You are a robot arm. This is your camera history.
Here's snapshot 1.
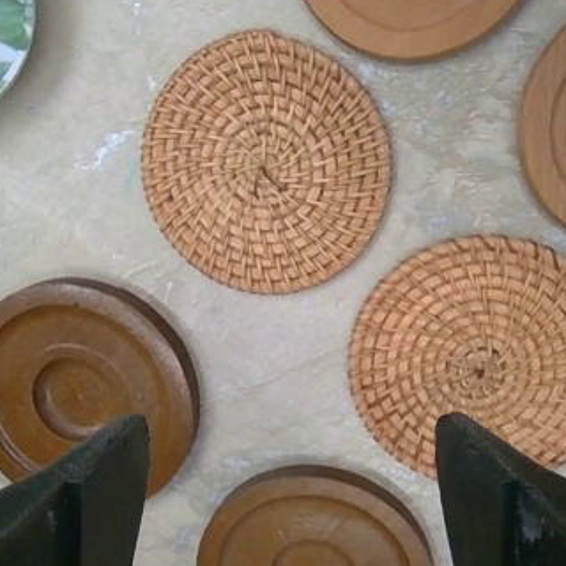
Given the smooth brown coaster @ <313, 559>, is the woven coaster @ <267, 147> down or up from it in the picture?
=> up
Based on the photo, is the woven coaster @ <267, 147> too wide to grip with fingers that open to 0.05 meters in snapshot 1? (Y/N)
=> Y
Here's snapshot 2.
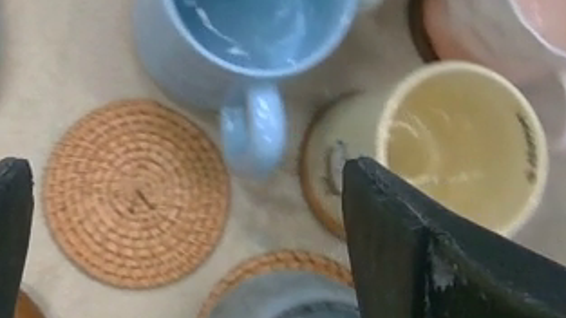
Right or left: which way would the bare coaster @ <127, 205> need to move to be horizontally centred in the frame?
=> right
